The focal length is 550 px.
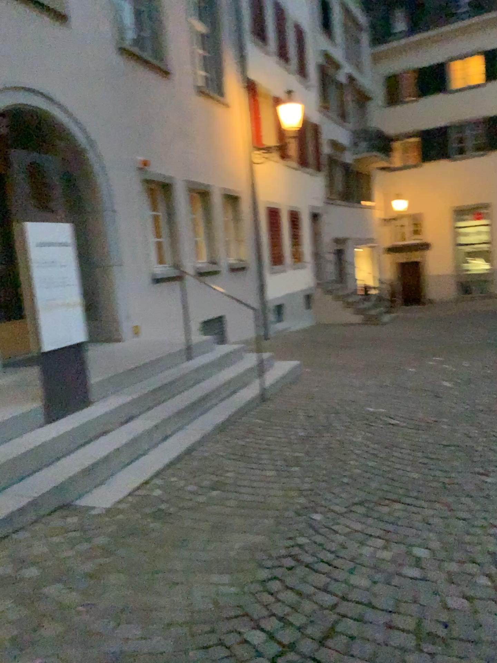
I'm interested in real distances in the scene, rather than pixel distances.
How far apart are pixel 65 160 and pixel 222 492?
2.88 meters

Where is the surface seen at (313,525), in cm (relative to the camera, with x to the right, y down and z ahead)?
(37, 112, 307)

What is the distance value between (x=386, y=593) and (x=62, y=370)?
284 cm

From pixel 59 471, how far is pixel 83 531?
2.07 feet

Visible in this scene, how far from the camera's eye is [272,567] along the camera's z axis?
264cm

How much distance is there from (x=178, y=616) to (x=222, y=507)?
108cm

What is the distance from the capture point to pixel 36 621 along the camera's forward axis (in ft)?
7.29

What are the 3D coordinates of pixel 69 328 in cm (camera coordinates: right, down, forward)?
(-137, 4, 424)

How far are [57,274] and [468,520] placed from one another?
129 inches

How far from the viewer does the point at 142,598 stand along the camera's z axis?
2.40 m

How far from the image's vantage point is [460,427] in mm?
4734

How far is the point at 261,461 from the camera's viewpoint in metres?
4.13

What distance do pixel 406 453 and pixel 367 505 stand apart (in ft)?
3.28

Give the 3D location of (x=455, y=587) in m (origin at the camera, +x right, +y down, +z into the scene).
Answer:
(0.92, 1.17, 2.44)

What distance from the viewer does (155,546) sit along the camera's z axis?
9.42ft

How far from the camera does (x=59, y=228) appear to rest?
14.1 ft

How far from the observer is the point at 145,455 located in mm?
4152

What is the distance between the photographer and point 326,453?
4.25 metres
